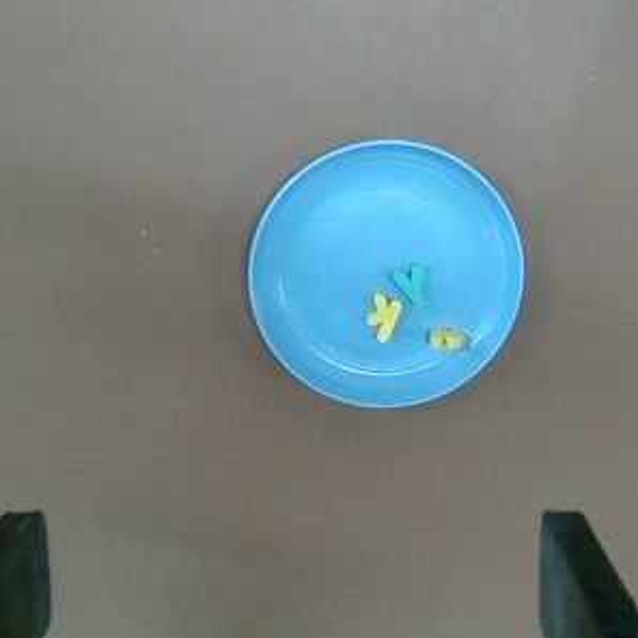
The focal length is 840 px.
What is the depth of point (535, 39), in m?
0.60
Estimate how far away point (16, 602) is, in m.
0.14
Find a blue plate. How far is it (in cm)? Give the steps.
Location: (378, 205)
Endpoints: (248, 273), (522, 273)
Span in the image = 522 - 248 = 274 px
True span ~ 19.8 cm
Depth = focal length * true span / span in the image = 840 * 19.8 / 274 = 60.7 cm
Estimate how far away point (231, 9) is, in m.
0.59
